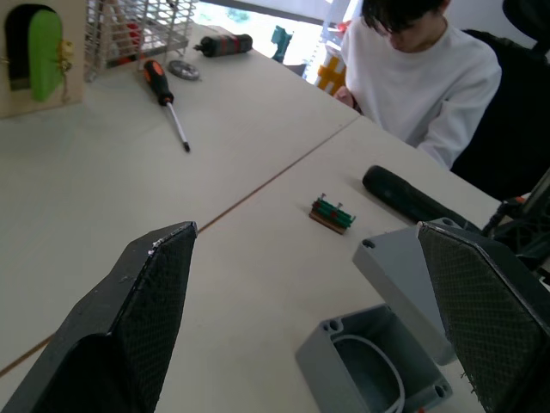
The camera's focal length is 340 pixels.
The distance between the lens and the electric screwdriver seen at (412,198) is forty-five centimetres.
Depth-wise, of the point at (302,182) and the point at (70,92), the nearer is the point at (70,92).
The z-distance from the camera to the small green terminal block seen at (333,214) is thirty-seven centimetres.
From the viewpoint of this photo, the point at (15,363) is nineteen centimetres away.
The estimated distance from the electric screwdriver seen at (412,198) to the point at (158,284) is forty-three centimetres.
